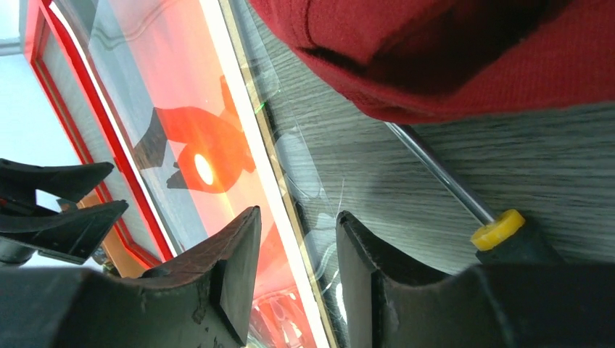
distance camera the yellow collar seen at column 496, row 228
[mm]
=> about 94 mm
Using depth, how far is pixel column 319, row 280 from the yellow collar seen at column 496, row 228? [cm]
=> about 13.5 cm
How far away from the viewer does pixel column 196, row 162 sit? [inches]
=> about 10.7 in
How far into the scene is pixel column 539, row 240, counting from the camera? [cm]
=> about 9.1 cm
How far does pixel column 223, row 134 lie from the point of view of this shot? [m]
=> about 0.217 m
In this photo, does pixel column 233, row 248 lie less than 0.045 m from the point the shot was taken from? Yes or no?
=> no
